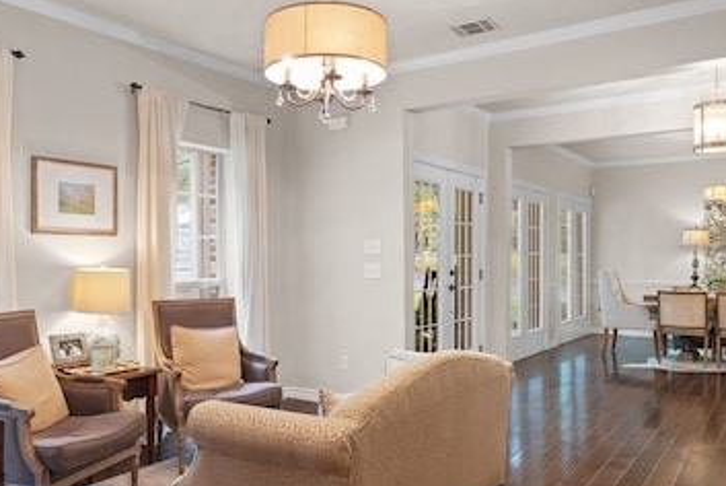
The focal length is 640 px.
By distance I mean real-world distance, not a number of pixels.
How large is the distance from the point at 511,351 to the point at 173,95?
190 inches

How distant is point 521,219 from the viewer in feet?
26.8

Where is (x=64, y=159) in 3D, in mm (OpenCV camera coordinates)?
(-1882, -523, 4021)

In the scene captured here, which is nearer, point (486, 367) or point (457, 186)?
point (486, 367)

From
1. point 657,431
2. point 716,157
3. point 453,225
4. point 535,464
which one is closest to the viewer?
point 535,464

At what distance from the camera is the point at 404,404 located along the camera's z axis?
220 cm

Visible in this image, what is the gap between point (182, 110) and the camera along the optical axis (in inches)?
185

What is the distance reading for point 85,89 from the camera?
4177 millimetres

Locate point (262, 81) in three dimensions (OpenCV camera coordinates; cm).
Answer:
(-87, -139, 555)

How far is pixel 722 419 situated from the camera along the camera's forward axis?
16.5 ft

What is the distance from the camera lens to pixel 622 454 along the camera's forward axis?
4144 millimetres

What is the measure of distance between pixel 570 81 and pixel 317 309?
2707 mm

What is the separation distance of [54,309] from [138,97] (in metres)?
1.53

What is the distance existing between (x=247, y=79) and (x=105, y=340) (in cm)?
260

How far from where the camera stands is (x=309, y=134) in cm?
563

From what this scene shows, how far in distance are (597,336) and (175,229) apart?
24.9ft

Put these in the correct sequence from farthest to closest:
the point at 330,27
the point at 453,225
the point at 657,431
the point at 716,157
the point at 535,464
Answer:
the point at 716,157 → the point at 453,225 → the point at 657,431 → the point at 535,464 → the point at 330,27

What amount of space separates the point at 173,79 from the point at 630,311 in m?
5.85

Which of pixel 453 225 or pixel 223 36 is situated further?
pixel 453 225

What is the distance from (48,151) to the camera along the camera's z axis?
155 inches

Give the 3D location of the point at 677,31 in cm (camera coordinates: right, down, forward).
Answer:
(193, -129, 404)

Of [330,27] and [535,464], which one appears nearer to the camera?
[330,27]

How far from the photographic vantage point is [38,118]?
3.91 meters
